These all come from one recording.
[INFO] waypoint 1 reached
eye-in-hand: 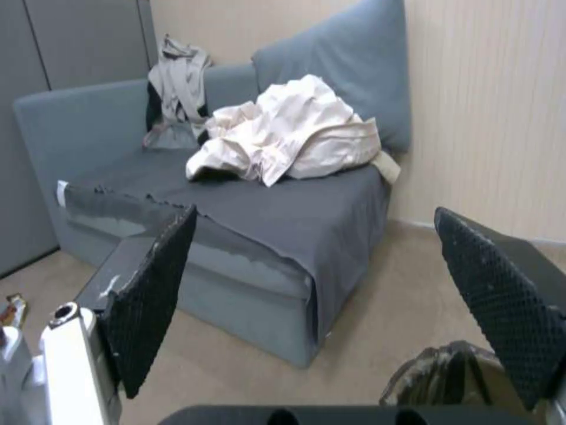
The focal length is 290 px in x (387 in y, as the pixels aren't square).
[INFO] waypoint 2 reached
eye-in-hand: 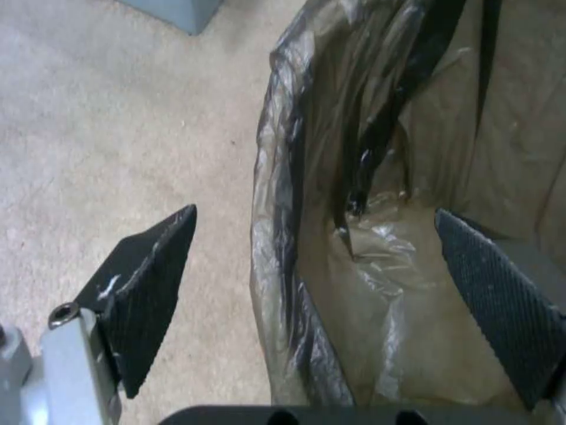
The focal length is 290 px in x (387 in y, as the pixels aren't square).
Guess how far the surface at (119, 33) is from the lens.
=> ~44.8 cm
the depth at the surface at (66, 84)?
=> ~41.3 cm
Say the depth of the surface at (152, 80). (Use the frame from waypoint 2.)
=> ~42.3 cm
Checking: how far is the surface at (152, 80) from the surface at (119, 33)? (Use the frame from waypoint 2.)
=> ~9.5 cm
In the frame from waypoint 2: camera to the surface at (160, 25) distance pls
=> ~45.8 cm
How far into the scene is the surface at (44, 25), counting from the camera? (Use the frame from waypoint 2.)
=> ~44.4 cm
